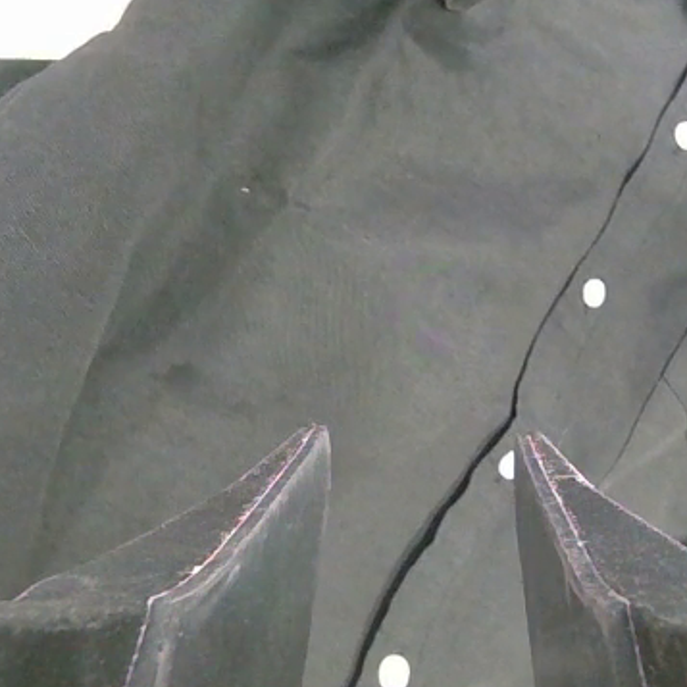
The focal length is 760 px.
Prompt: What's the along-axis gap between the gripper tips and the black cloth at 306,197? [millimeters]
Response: 117

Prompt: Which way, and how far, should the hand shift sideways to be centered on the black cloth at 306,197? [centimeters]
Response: 4.1 left

